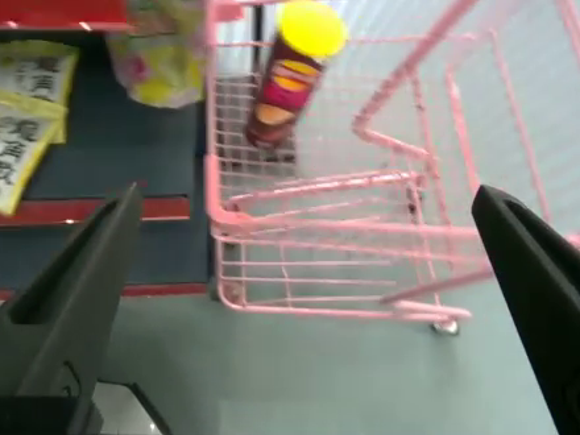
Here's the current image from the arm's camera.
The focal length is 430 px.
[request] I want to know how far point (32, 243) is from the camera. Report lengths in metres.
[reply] 0.990m
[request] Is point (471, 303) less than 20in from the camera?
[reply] no
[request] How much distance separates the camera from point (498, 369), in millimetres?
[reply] 1159mm
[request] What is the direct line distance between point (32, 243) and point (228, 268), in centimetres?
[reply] 46.6cm
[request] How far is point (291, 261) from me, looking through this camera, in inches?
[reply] 45.4in
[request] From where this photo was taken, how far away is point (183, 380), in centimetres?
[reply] 105.2cm
